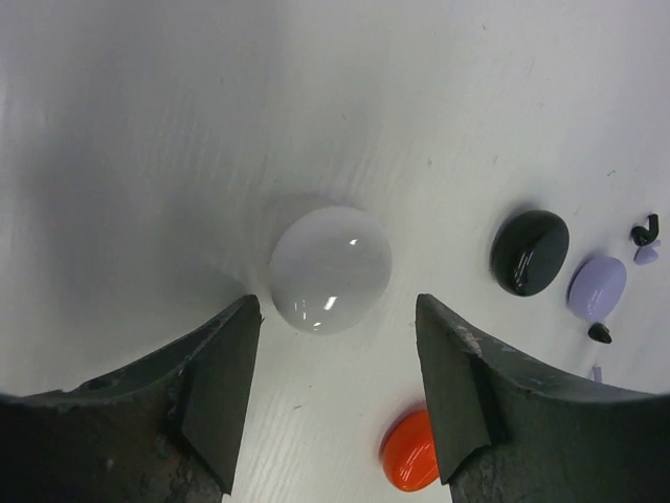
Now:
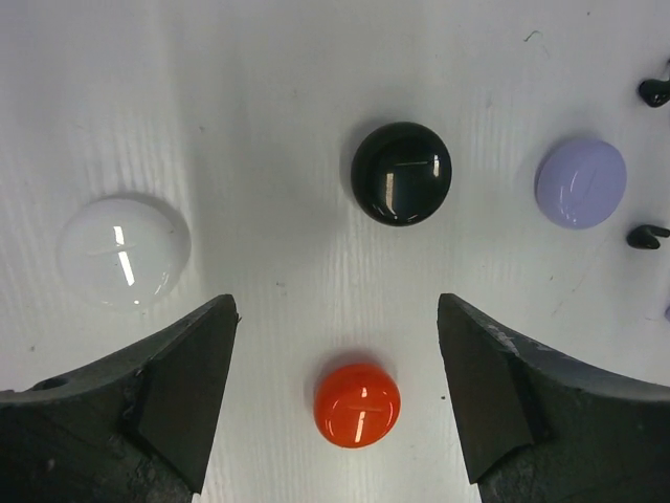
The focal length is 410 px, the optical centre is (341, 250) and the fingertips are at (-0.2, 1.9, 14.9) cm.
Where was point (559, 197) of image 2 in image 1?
[592, 296]
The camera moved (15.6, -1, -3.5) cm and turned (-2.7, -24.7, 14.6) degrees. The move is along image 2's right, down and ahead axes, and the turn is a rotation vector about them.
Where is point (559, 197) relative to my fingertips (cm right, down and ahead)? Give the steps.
In image 1: (592, 296)
Lens distortion: small
Corrected for the turn = (592, 296) rotated by (2.7, 24.7, -14.6) degrees = (954, 166)
Parallax in x = 954 − 559 = 395 px
Pixels from centre = 954 − 341 = 613 px
Depth = (focal length × move right − pixels from centre × move ahead) / parallax = (410 × 15.6 − 613 × (-3.5)) / 395 = (6396 − (-2145.5)) / 395 = 8541.5 / 395 = 21.6 cm
Right of the camera = (x − centre x) × depth / focal length = (559 − 341) × 21.6 / 410 = 11.5 cm
Down from the camera = (y − centre y) × depth / focal length = (197 − 250) × 21.6 / 410 = -2.8 cm
From the fingertips = (right, down, depth) − fingertips = (11.5, -2.8, 21.6) − (-0.2, 1.9, 14.9) = (11.7, -4.7, 6.7) cm
Is that point where the fingertips would close? no
